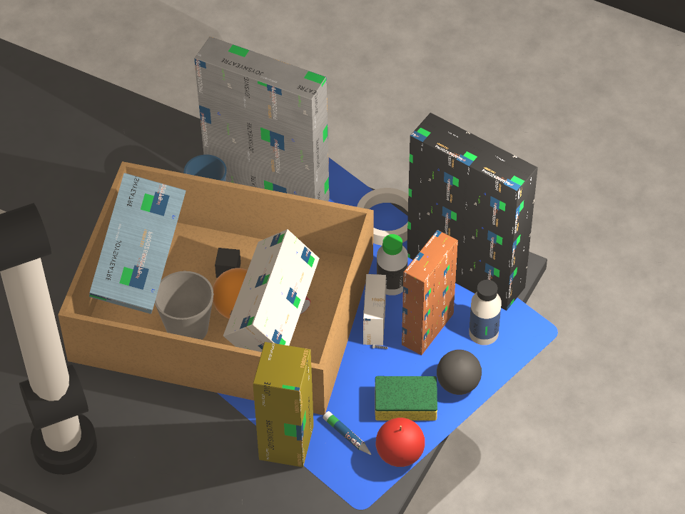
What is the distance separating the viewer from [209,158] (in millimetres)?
3172

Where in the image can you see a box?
(272,293)

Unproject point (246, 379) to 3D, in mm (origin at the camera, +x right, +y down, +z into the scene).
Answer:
(-140, 179, 2951)

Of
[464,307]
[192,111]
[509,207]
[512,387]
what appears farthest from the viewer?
[192,111]

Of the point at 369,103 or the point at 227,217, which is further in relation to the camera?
the point at 369,103

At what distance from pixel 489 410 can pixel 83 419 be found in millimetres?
1050

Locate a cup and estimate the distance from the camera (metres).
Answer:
[185,303], 3.070 metres

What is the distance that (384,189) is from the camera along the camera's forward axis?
10.504 feet

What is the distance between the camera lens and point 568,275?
394.2 cm

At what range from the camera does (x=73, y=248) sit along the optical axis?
3.167 m

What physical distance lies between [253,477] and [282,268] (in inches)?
12.28

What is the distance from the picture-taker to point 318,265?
313.8 centimetres

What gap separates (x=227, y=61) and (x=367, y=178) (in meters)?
1.116

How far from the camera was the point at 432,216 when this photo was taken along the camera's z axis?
3.028m

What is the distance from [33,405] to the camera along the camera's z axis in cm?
279.4

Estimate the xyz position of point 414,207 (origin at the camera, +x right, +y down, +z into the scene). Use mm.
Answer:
(109, -75, 3040)

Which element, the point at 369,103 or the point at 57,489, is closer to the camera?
the point at 57,489

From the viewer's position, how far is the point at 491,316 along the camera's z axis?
2.991 m

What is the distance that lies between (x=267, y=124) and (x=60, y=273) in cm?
40.4
